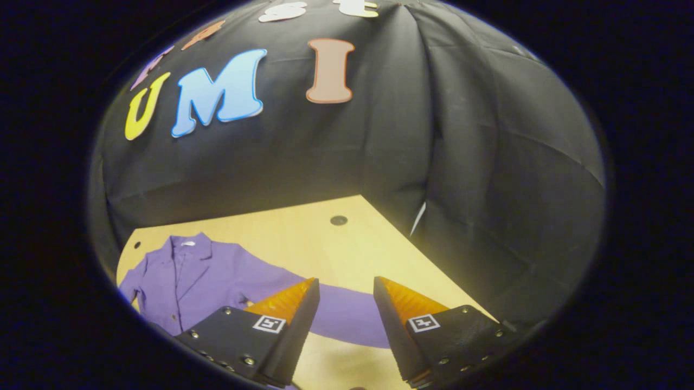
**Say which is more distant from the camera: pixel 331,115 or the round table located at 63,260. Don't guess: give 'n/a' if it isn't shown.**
n/a

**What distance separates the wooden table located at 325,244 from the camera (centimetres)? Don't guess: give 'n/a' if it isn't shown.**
about 46.2 centimetres

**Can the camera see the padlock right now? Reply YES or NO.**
NO

